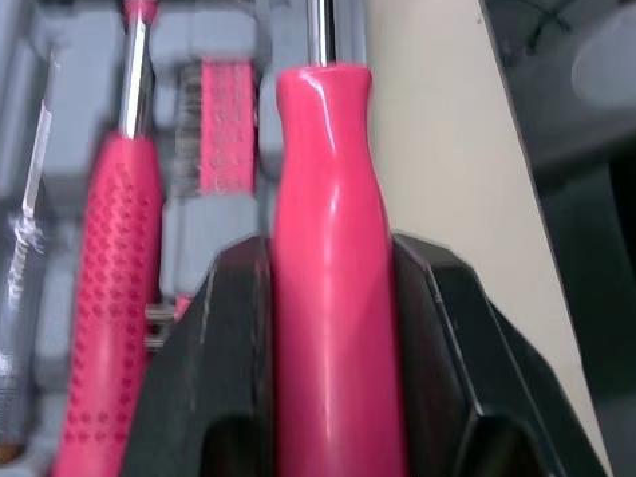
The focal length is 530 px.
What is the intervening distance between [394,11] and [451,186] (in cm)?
7.3

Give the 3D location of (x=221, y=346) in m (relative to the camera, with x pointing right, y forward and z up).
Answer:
(-0.011, 0.061, -0.013)

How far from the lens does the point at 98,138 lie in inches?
6.26

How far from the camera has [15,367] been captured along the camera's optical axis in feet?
0.442

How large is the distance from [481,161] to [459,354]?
0.403 ft

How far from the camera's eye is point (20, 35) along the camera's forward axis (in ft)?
0.562

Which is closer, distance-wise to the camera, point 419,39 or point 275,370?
point 275,370

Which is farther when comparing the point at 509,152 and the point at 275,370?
the point at 509,152

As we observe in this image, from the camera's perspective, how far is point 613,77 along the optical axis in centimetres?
33.8

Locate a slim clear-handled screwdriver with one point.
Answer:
(15, 311)

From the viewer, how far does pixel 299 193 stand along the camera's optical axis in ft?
0.296

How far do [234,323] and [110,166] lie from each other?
10.2 centimetres

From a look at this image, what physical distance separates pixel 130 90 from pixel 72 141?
2.4cm

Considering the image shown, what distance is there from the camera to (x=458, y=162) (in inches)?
6.75

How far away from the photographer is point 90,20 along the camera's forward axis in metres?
0.180

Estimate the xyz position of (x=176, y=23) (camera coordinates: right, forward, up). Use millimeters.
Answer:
(-47, 176, 71)

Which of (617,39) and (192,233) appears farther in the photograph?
(617,39)

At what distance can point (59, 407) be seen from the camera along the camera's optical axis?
0.439 feet
